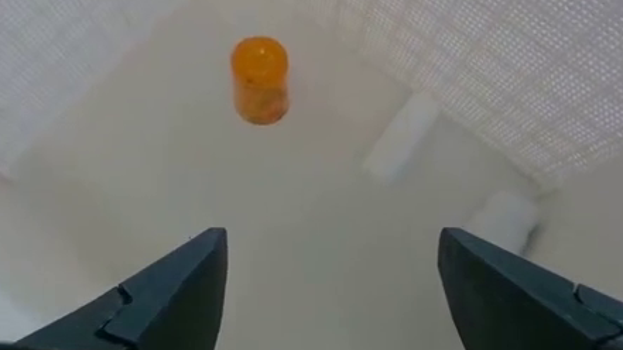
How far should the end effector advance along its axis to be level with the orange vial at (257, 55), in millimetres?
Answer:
213 mm
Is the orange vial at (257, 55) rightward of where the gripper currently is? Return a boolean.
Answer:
false
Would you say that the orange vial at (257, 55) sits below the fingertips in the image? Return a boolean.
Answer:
false
